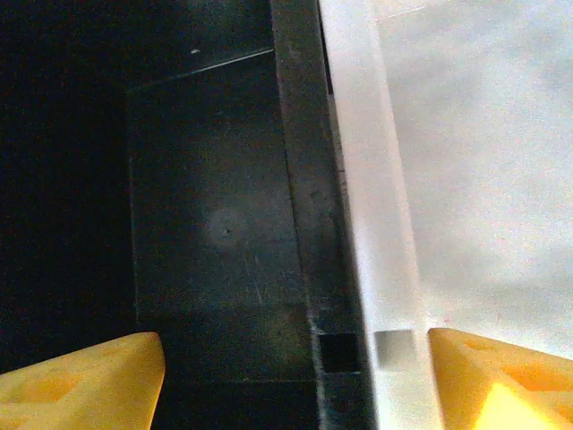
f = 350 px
Which has the larger distance to the camera, point x=227, y=22 or point x=349, y=414? Format: JSON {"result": "point x=227, y=22"}
Okay, how far behind point x=109, y=403 does point x=525, y=67 sit, in m? Format: JSON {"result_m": 0.062}
What's the distance from my viewpoint to point x=229, y=78, in m? Format: JSON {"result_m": 0.166}
how far away is point x=185, y=288 from the camera in this shot
(in m) Format: JSON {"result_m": 0.158}
Point x=229, y=78 from point x=227, y=22, distance, in m? Format: JSON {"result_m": 0.025}
Distance of point x=48, y=223 from the lens, in m? Format: JSON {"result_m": 0.139}
